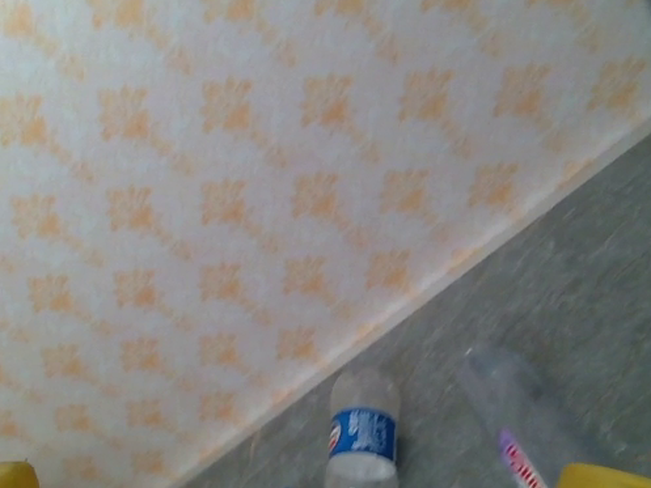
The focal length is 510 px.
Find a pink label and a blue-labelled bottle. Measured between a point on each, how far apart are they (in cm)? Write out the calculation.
Pink label: pixel (510, 437), depth ≈ 33.1 cm
Blue-labelled bottle: pixel (363, 437), depth ≈ 42.7 cm
Gap across the image ≈ 8.7 cm
Depth gap = 42.7 − 33.1 = 9.6 cm
Straight-line distance = √(gap across the image² + depth gap²) = √(8.7² + 9.6²) = 13.0 cm
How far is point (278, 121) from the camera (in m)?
0.486
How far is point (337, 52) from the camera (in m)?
0.458
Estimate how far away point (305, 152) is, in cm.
50.4
